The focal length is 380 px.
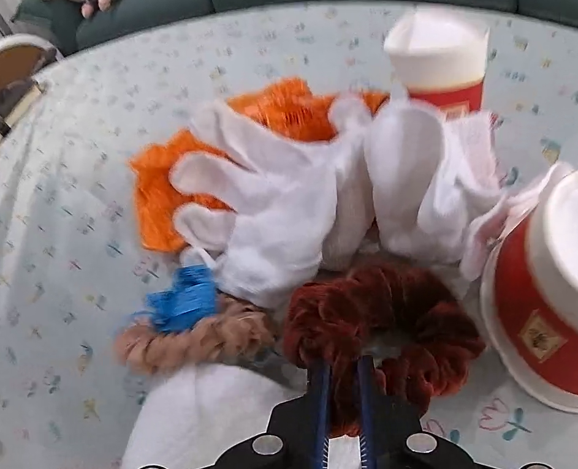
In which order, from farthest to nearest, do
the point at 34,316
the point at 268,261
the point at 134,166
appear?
1. the point at 34,316
2. the point at 134,166
3. the point at 268,261

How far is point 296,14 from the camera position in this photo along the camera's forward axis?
0.377 meters

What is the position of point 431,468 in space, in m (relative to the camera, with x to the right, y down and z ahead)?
(0.028, 0.047, 0.062)

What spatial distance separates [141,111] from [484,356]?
36.4cm

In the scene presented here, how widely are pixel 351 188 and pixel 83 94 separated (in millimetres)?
476

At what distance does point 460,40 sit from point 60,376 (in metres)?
0.302

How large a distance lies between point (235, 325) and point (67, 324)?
168 mm

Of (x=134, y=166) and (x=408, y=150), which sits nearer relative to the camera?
(x=408, y=150)

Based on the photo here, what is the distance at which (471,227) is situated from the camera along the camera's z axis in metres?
0.121

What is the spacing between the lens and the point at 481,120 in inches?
5.62

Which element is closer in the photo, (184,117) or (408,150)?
(408,150)

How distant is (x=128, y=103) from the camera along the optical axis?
14.85 inches

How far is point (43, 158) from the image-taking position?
0.393 metres

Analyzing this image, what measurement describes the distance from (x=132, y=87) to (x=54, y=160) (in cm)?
12.3

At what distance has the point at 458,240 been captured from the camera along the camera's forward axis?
124 mm

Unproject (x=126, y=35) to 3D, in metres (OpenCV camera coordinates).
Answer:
(-0.522, -0.626, 0.993)

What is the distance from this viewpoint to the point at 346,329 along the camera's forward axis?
12.1 centimetres

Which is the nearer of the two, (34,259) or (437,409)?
(437,409)

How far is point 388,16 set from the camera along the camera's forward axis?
1.066 feet

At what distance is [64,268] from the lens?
0.877 ft

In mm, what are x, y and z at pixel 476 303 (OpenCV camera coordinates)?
(86, 31, 157)

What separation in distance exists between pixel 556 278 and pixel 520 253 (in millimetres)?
25

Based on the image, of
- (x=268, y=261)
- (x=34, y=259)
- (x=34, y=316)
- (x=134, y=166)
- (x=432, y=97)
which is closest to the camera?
(x=432, y=97)
